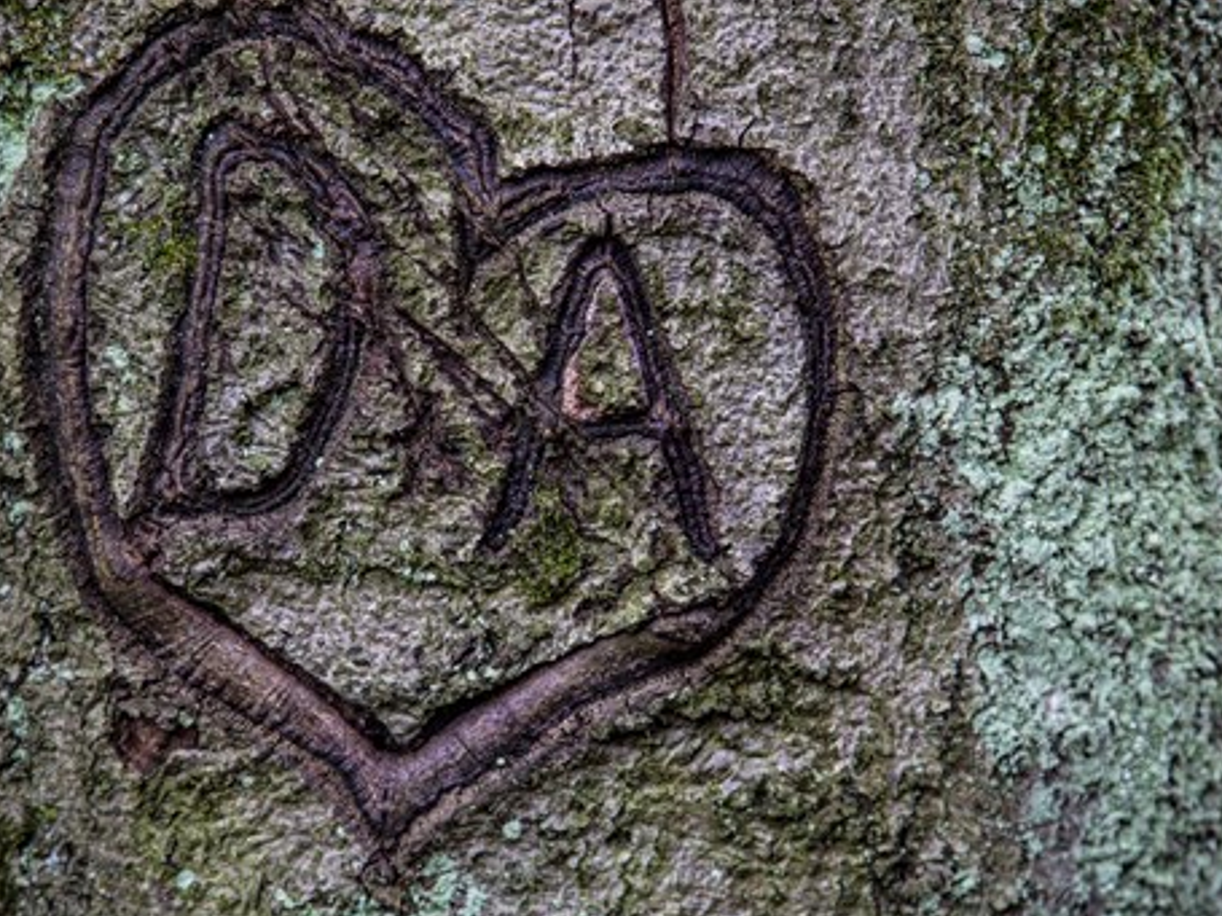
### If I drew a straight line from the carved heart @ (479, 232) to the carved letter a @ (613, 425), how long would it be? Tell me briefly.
About 2.2 inches, straight-line.

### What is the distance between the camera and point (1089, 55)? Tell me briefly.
Roughly 20.9 inches.

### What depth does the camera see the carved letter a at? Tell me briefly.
Estimated at 20.6 inches.

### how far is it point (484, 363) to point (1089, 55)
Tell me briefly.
roughly 6.4 inches

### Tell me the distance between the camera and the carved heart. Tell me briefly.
I'd estimate 20.5 inches.

